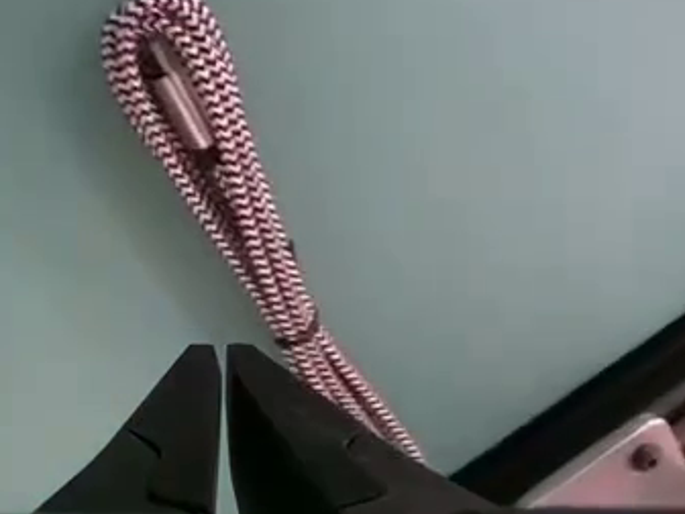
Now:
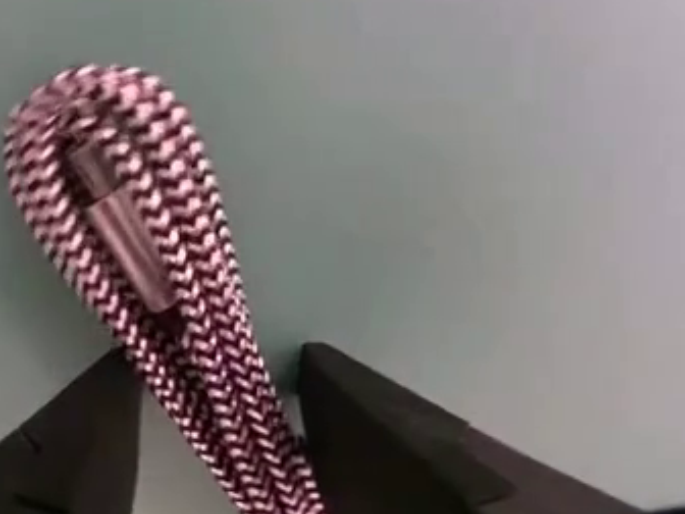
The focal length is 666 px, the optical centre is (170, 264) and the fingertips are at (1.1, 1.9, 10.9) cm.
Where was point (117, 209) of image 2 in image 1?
[177, 79]
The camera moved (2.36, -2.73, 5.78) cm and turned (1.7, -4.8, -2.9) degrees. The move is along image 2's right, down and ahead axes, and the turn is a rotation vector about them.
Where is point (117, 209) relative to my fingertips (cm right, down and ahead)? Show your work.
In image 1: (177, 79)
Lens distortion: small
Corrected for the turn = (177, 79) rotated by (-1.7, 4.8, 2.9) degrees = (242, 101)
Parallax in x = 242 - 117 = 125 px
Pixels from centre = 242 - 170 = 72 px
Depth = (focal length * move right - pixels from centre * move ahead) / parallax = (666 * 2.36 - 72 * 5.78) / 125 = (1571.76 - 416.16) / 125 = 1155.6 / 125 = 9.2 cm
Right of the camera = (x - centre x) * depth / focal length = (117 - 170) * 9.2 / 666 = -0.7 cm
Down from the camera = (y - centre y) * depth / focal length = (209 - 264) * 9.2 / 666 = -0.8 cm
From the fingertips = (right, down, depth) - fingertips = (-0.7, -0.8, 9.2) - (1.1, 1.9, 10.9) = (-1.8, -2.7, -1.7) cm
Between the fingers? no
